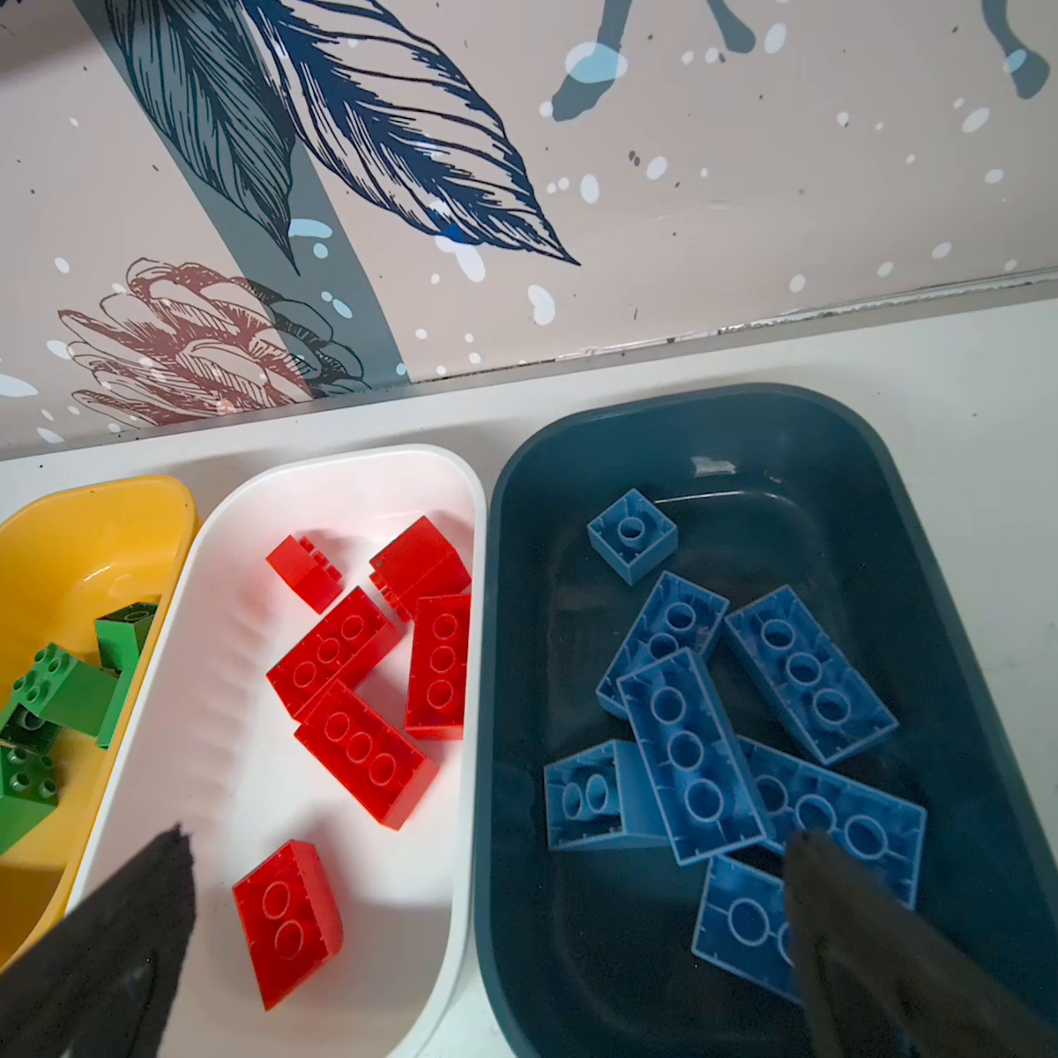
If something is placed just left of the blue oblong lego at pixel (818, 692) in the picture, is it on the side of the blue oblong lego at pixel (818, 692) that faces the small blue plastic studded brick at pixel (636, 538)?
Yes
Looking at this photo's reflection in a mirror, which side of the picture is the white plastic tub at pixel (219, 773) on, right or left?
Right
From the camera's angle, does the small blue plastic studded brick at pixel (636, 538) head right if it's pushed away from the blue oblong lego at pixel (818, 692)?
No
